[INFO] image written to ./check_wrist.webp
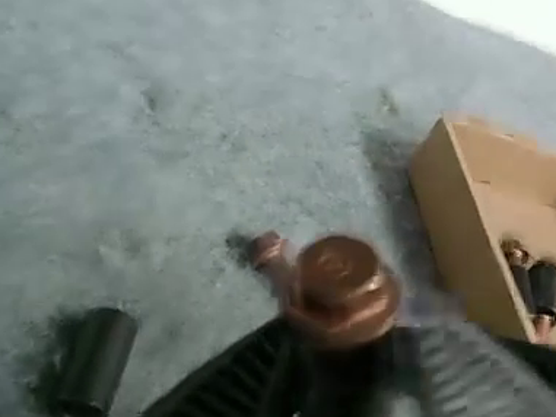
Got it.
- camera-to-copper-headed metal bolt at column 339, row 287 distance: 110 mm.
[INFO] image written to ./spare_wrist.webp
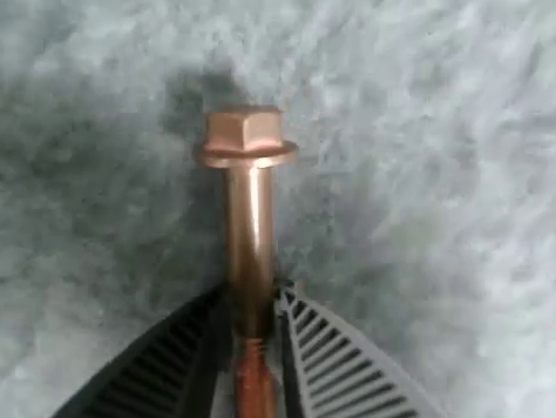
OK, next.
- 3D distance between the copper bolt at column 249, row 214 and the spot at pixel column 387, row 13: 51 mm.
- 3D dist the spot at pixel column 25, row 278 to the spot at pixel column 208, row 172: 46 mm.
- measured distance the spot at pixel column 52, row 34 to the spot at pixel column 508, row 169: 103 mm.
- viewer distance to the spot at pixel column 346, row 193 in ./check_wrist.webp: 324 mm.
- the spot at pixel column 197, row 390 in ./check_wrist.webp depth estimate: 106 mm.
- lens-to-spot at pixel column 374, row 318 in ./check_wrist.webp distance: 113 mm.
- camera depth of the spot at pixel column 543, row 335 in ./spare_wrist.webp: 137 mm.
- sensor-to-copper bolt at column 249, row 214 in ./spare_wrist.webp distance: 104 mm.
